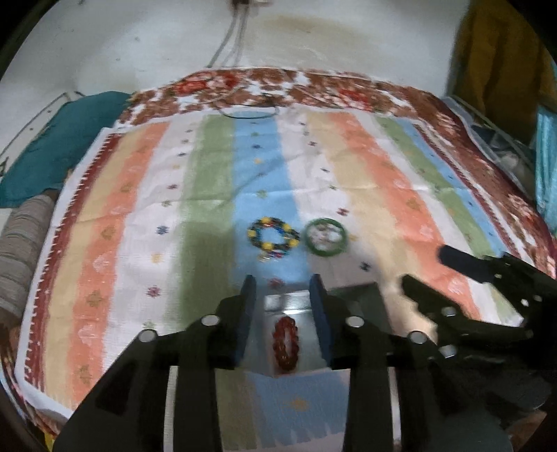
What distance is the spot at pixel column 139, row 327 from the camera at?
a. 228 millimeters
b. 444 millimeters
c. 866 millimeters
d. 117 millimeters
a
camera to the spot at pixel column 286, row 413 distance pls
a. 123 millimeters
b. 182 millimeters
b
Is the spot at pixel column 336, row 270 farther from the camera than the spot at pixel column 283, row 199, or is it the other way around?
a. the spot at pixel column 336, row 270
b. the spot at pixel column 283, row 199
b
